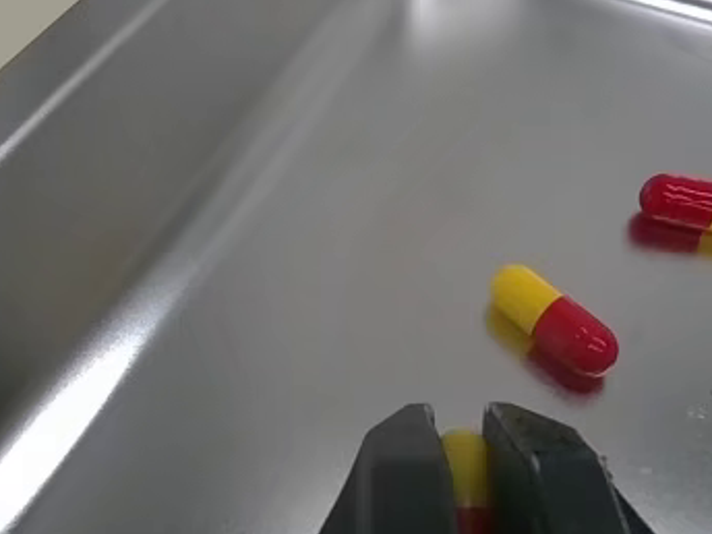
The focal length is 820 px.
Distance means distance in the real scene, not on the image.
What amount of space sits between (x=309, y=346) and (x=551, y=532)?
2.05 inches

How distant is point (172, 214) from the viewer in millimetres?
114

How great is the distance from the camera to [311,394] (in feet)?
0.353

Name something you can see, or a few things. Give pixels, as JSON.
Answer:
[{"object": "tray", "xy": [38, 270]}]

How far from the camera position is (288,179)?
0.129 m

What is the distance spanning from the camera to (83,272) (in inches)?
4.06

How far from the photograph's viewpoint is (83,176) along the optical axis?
10.3 centimetres

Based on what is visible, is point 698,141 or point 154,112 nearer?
point 154,112

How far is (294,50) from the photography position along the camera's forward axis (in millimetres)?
133

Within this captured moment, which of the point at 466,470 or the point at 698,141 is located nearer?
the point at 466,470

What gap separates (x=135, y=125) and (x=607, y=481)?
0.240 ft

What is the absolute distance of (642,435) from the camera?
0.103 meters

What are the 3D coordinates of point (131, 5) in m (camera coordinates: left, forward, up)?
(0.030, 0.115, 0.035)

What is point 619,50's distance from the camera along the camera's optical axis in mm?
156

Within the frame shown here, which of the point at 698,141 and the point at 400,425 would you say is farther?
the point at 698,141

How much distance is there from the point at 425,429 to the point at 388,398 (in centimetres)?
1.7

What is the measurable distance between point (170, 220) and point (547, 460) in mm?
61

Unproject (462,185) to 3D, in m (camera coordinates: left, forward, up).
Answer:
(-0.017, 0.133, 0.013)
